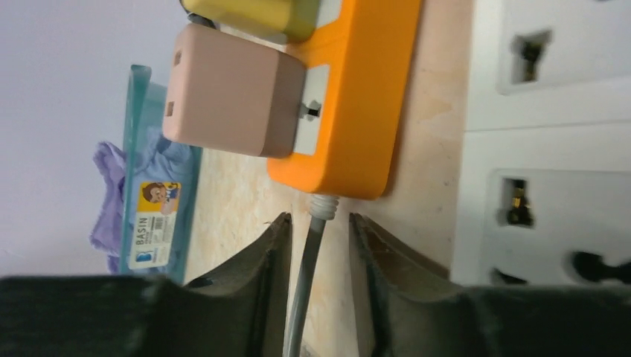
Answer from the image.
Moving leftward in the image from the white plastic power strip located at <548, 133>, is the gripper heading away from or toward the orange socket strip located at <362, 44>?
Toward
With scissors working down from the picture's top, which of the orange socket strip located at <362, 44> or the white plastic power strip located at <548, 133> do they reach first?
The orange socket strip
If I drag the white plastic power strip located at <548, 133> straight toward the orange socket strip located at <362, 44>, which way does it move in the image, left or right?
Left
